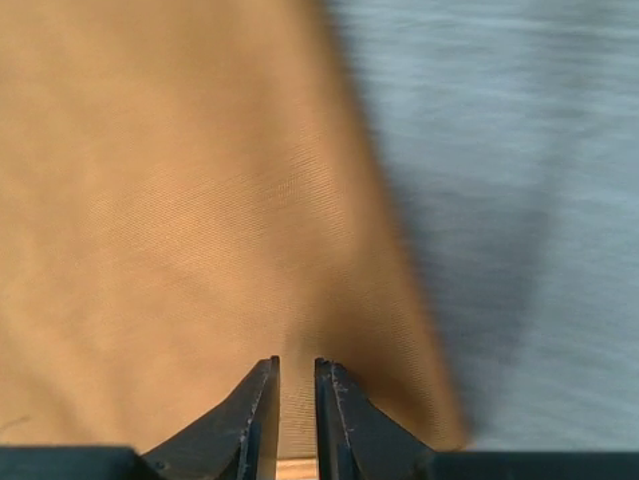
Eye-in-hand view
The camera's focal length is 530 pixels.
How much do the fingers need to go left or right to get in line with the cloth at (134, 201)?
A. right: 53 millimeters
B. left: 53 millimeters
B
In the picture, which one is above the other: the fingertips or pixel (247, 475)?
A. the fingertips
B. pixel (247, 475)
A
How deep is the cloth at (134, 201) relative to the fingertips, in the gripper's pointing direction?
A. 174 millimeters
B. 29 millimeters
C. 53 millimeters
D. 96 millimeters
C
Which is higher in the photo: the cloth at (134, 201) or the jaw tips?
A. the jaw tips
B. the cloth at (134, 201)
B
